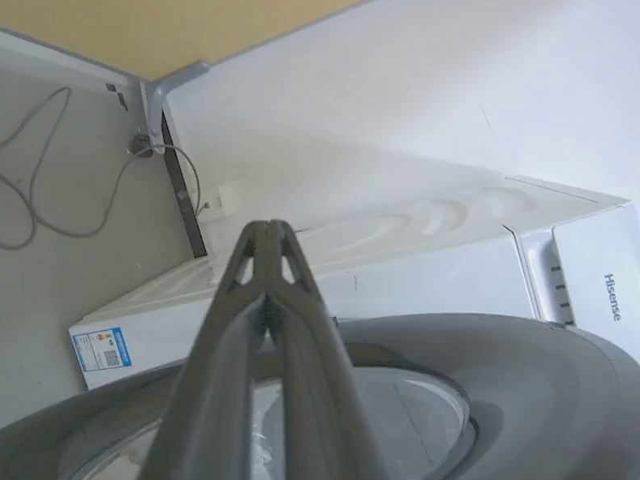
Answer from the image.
What's the camera's distance to pixel <440, 36>? I need it in m.

0.954 m.

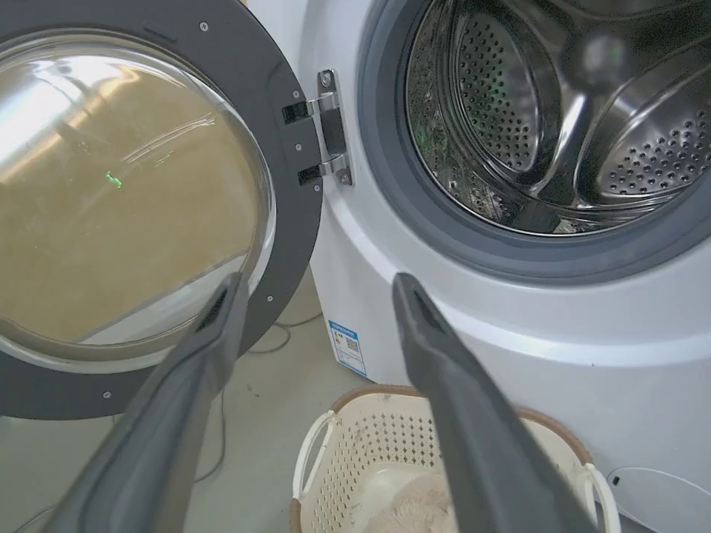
What's the camera's distance to the small blue label near <347, 346>? I need it in m.

0.672 m.

